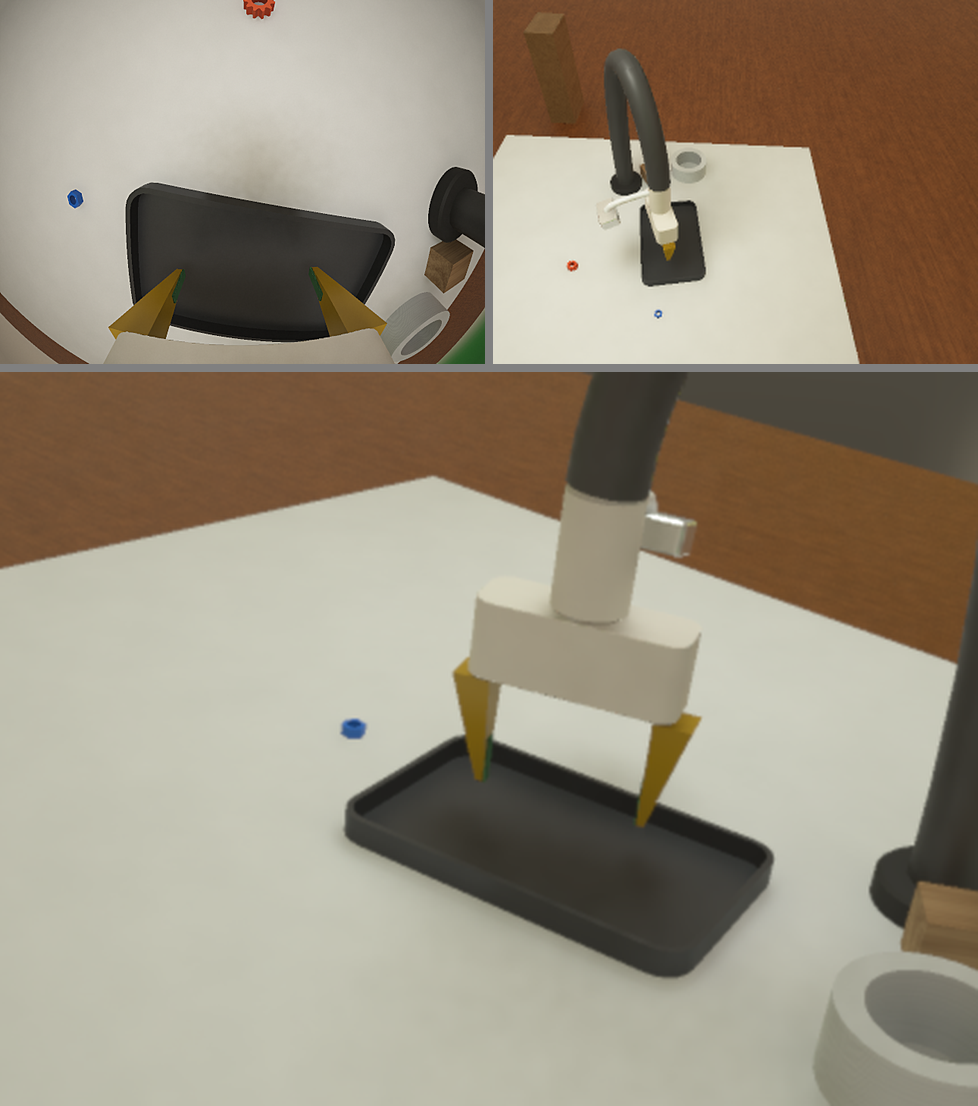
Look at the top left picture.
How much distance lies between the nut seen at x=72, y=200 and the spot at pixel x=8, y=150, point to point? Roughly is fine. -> 16 centimeters
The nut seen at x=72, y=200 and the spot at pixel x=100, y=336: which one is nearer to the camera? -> the nut seen at x=72, y=200
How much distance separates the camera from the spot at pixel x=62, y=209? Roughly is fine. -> 18 centimeters
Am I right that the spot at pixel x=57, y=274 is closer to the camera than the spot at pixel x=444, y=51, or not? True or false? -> false
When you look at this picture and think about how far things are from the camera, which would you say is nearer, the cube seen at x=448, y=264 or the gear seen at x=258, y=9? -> the gear
